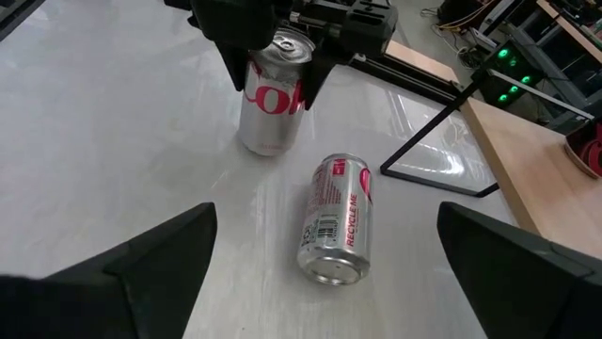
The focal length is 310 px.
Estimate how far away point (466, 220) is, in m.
0.091
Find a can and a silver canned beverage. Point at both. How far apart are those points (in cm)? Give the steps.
Can: pixel (273, 108), depth ≈ 28.3 cm
Silver canned beverage: pixel (333, 254), depth ≈ 24.9 cm
Difference in the image plane ≈ 13.6 cm
Depth difference = 28.3 - 24.9 = 3.4 cm
Total distance = √(difference in the image plane² + depth difference²) = √(13.6² + 3.4²) = 14.0 cm
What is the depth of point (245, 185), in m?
0.320
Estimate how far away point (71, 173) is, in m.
0.255
